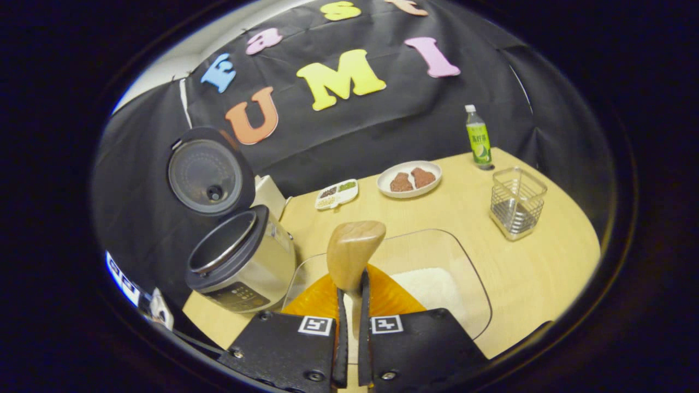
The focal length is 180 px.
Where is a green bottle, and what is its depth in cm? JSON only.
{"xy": [477, 130], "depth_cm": 36.6}
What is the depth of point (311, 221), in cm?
54.0
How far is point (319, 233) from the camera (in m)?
0.463
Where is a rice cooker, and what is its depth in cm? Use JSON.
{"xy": [241, 263], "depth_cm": 17.7}
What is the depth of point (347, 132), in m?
0.734
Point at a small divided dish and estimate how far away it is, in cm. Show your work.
Location: (341, 192)
Edge pixels: (315, 203), (357, 187)
Apparent size = √((357 - 315)² + (203 - 187)²) = 45 px
Real size ≈ 16.7 cm
Depth = focal length × real size / apparent size = 180 × 16.7 / 45 = 66.8 cm
